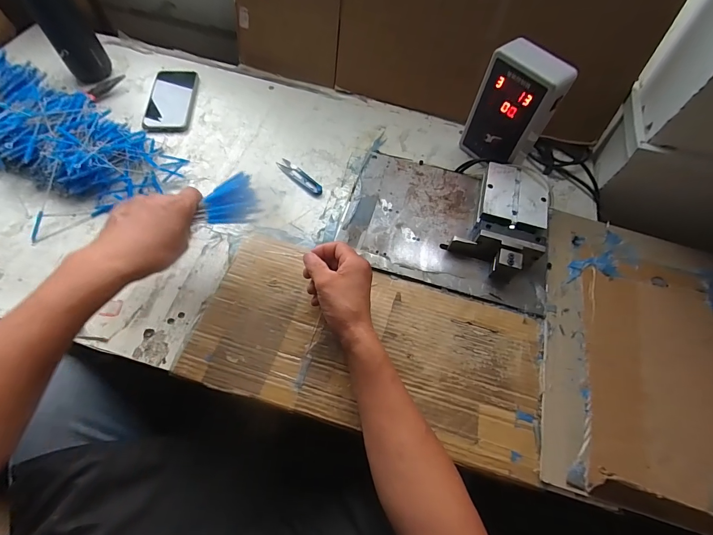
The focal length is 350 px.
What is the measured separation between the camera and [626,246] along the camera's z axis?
560 mm

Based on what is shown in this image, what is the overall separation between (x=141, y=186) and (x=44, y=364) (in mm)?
357

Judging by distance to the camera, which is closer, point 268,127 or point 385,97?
point 268,127

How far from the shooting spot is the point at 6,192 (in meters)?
0.554

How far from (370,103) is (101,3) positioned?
71.7 cm

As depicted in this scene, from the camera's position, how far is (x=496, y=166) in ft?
1.865

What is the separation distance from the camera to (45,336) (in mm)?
283

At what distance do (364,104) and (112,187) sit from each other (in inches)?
18.81

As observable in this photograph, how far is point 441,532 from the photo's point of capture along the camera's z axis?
0.320 meters

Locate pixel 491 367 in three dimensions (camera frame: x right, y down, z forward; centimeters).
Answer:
(17.8, 13.2, 45.5)

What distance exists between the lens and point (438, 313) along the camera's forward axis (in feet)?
1.588

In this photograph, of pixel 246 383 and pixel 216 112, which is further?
pixel 216 112

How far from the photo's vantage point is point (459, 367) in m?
0.451

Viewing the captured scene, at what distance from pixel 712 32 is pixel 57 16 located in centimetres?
100.5

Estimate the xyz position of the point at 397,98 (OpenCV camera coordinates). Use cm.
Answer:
(8.7, -35.7, 73.1)

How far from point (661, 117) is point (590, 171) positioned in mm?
132

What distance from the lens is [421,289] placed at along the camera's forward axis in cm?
49.9

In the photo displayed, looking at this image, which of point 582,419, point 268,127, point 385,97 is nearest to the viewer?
point 582,419

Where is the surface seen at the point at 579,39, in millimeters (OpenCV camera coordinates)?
(375, -383, 583)

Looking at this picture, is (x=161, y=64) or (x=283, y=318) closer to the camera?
(x=283, y=318)

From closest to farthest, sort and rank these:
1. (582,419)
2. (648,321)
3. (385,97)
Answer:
(582,419) → (648,321) → (385,97)

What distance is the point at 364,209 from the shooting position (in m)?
0.558

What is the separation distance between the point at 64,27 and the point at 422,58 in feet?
2.130
